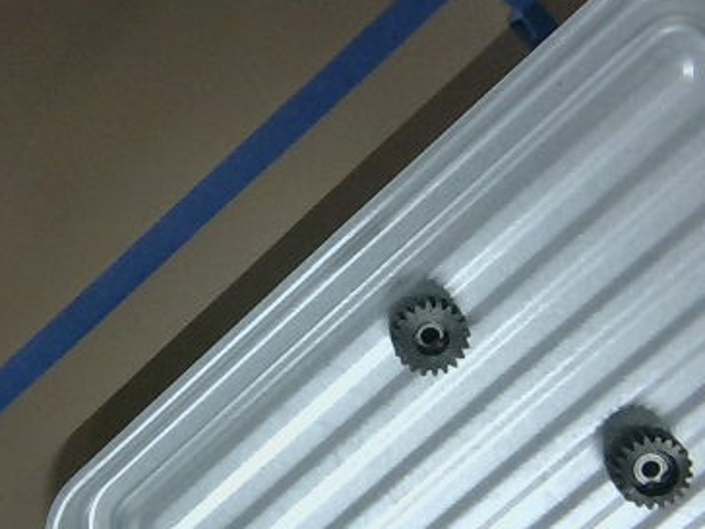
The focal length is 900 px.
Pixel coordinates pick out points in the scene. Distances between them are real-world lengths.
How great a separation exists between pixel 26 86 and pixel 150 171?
4.3 centimetres

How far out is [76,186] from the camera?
0.259 m

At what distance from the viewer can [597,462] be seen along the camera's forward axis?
0.261 meters

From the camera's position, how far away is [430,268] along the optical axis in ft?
0.842

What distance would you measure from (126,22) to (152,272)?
70mm

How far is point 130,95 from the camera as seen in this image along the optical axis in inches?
10.08

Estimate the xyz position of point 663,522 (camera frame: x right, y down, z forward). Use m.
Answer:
(0.091, 0.075, 0.263)

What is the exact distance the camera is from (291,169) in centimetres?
25.7

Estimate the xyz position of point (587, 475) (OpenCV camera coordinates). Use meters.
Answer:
(0.068, 0.062, 0.262)

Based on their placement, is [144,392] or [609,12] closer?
[609,12]

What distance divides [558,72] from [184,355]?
0.132 m

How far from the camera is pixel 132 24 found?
25.4 centimetres

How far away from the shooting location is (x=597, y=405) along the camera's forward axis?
260 mm

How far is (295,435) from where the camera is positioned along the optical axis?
26.2 cm

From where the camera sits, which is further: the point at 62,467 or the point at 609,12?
the point at 62,467

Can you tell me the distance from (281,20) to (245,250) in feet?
0.213

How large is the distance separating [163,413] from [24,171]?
0.081m

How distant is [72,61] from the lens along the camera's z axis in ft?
0.839

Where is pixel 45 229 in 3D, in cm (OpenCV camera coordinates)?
(-8.9, -1.0, 26.0)

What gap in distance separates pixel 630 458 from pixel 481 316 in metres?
0.057

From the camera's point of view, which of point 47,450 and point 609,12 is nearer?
point 609,12
